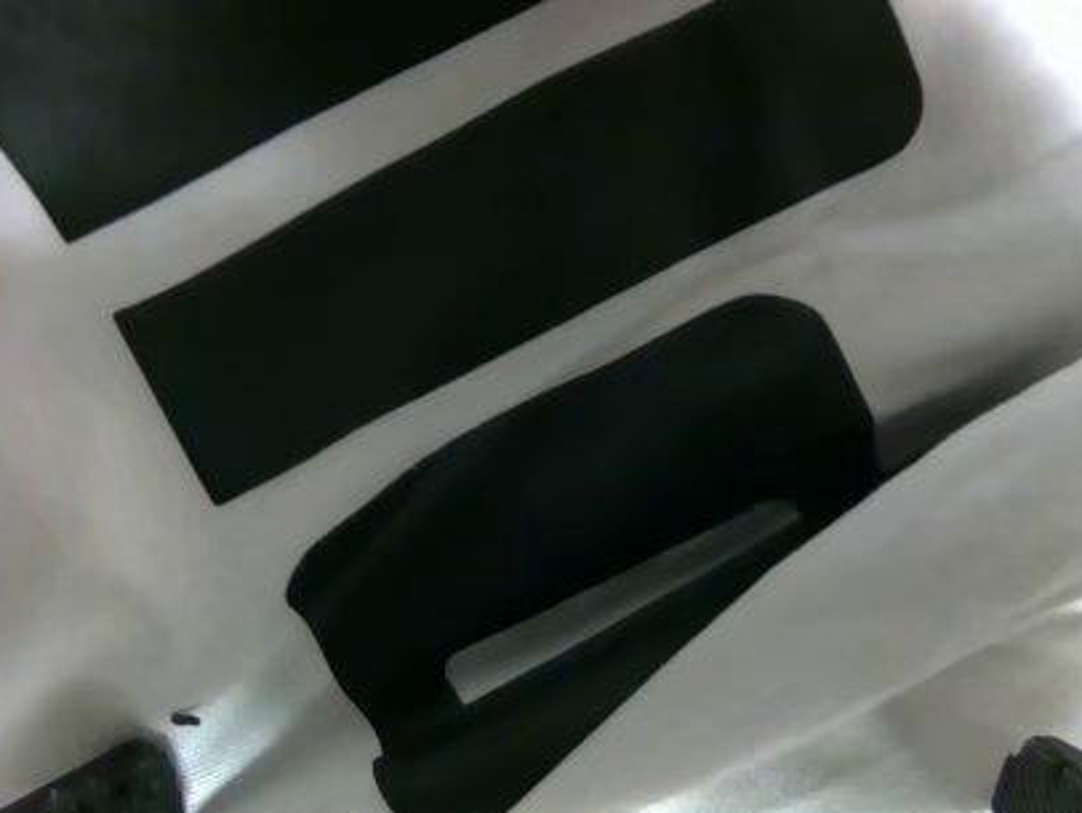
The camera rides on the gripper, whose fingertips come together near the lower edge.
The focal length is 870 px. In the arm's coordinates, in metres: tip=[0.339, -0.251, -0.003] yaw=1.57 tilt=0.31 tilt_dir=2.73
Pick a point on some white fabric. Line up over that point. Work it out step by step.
White fabric: pixel (6, 595)
Spot straight below the gripper: (579, 779)
Offset right in the picture: about -0.061 m
Offset up in the picture: about 0.021 m
Picture right, in the arm's axes = (cos(yaw), sin(yaw)) = (cos(1.57), sin(1.57)) = (0.001, 1.000)
Picture up, in the arm's axes = (-sin(yaw), cos(yaw)) = (-1.000, 0.001)
Move = offset right * picture right + offset up * picture up = -0.061 * (0.001, 1.000) + 0.021 * (-1.000, 0.001) = (-0.021, -0.061) m
Goal = tip + move = (0.339, -0.251) + (-0.021, -0.061) = (0.318, -0.312) m
Distance to move = sqrt((-0.021)^2 + (-0.061)^2) = 0.065 m
Lined up already (within 0.02 m)? 0.065 >= 0.02, so no
